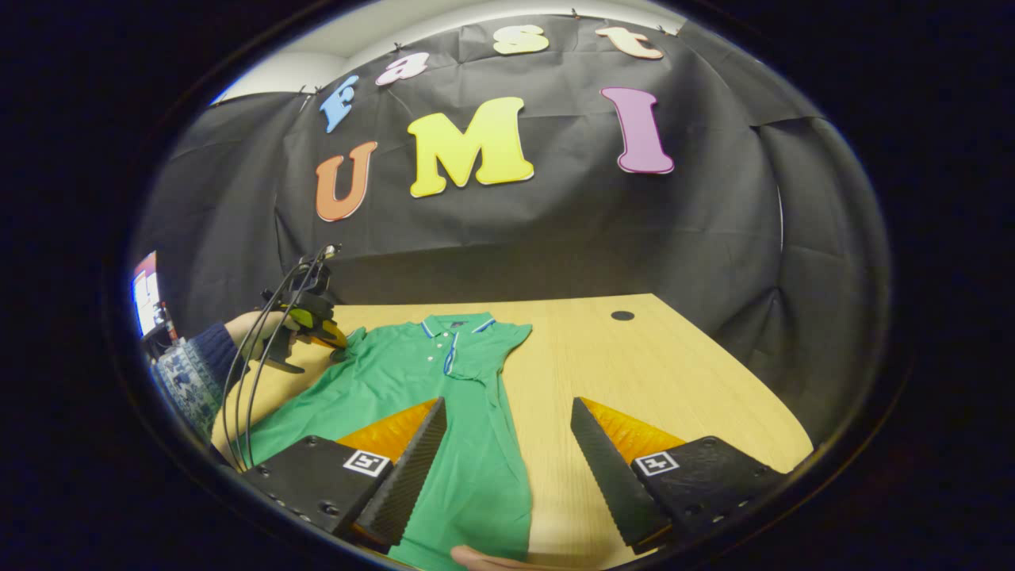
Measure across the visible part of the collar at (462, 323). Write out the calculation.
Actual size ≈ 16.6 cm
Opposite edges: (421, 327), (494, 320)
Size in pixels = √((494 − 421)² + (327 − 320)²) = 73 px
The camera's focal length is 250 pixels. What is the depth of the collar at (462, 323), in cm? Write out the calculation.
Distance = focal length × actual size ÷ size in pixels = 250 × 16.6 ÷ 73 = 56.8 cm
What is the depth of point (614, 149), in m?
0.487
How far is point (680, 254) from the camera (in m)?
0.551
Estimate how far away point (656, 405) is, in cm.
25.6
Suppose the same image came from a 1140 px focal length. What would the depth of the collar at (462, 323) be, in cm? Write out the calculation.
Distance = focal length × actual size ÷ size in pixels = 1140 × 16.6 ÷ 73 = 259.2 cm
